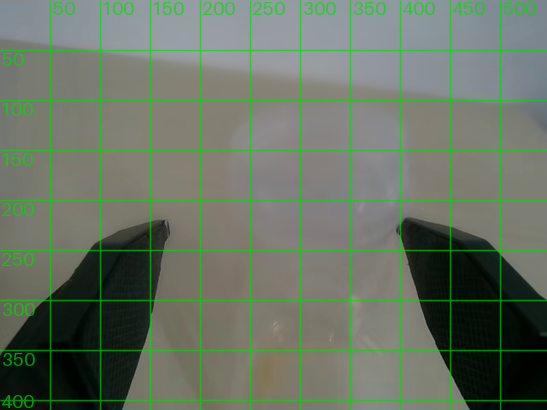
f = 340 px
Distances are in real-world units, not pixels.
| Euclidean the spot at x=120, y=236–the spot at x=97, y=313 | 0.9 inches. |
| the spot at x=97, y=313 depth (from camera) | 2.3 inches. |
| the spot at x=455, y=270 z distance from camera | 2.9 inches. |
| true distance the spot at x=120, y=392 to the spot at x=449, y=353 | 2.8 inches. |
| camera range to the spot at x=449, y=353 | 2.9 inches. |
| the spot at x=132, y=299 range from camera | 2.9 inches. |
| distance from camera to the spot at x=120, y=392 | 2.6 inches. |
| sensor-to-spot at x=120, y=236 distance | 3.1 inches. |
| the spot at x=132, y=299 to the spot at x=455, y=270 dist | 2.8 inches. |
